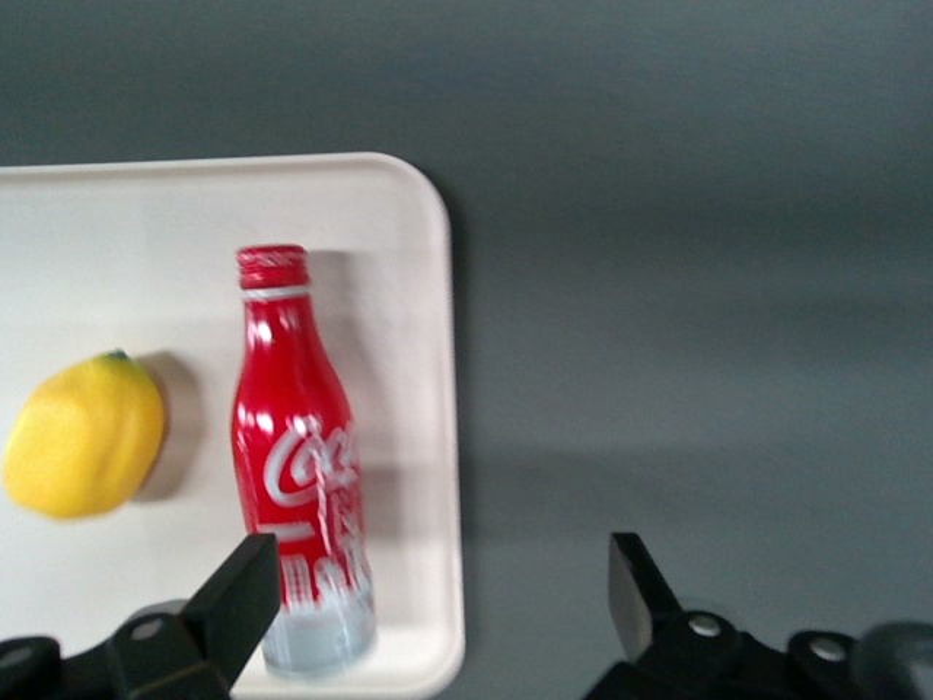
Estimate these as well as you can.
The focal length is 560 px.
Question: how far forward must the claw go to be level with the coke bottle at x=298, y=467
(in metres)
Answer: Approximately 0.062 m.

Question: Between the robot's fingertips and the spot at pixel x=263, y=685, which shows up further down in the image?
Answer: The spot at pixel x=263, y=685.

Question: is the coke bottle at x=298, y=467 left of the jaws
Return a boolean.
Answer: True

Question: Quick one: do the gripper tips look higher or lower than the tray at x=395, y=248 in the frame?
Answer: Lower.

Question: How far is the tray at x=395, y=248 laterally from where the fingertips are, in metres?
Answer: Left 0.027 m.

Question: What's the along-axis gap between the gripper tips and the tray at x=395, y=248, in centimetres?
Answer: Approximately 11.6 cm.

